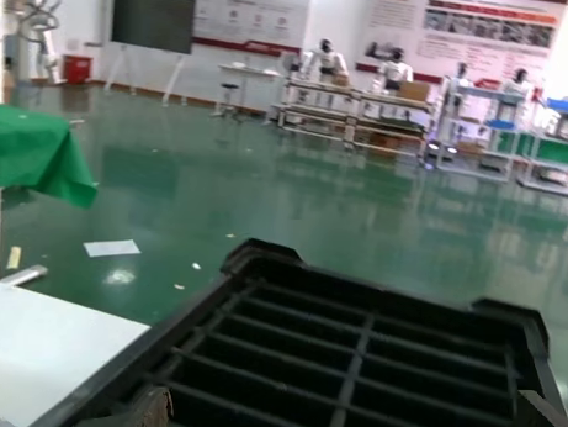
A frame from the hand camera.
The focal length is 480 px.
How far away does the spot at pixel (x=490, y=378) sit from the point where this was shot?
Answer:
Relative to the camera, the spot at pixel (x=490, y=378) sits at a depth of 0.4 m.
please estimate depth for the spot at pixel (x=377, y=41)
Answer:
The distance from the camera to the spot at pixel (x=377, y=41) is 6.2 m.
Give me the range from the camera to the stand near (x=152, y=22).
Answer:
Along the camera's viewing axis, the stand near (x=152, y=22) is 6.7 m out.
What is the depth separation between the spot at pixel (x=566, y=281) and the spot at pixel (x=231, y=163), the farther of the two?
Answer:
Depth-wise, the spot at pixel (x=231, y=163) exceeds the spot at pixel (x=566, y=281) by 1.6 m.
